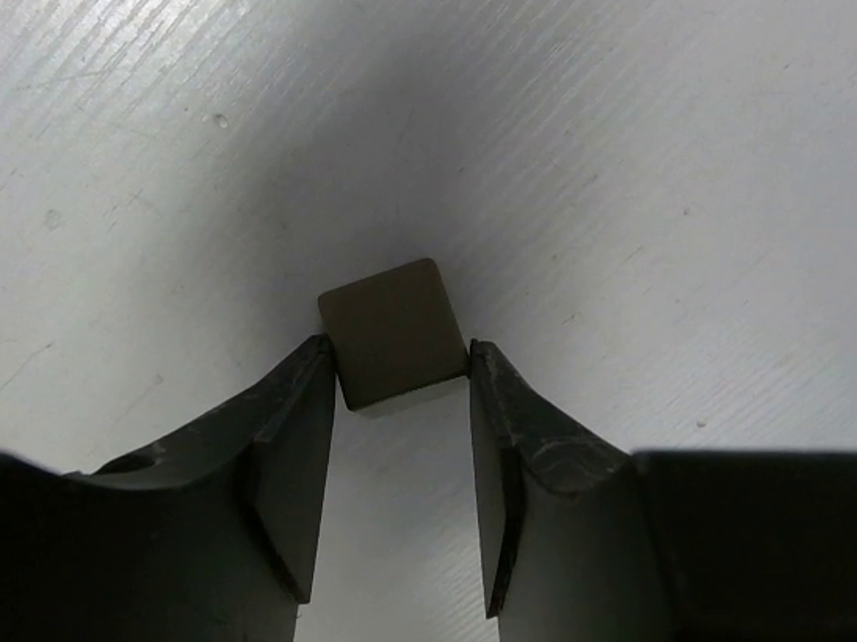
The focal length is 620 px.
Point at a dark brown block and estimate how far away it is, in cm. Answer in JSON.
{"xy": [390, 326], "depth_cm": 14.1}
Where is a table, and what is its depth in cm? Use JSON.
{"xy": [688, 107], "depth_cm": 13.9}
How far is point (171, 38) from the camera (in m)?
0.115
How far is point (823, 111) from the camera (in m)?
0.146
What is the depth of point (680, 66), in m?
0.135
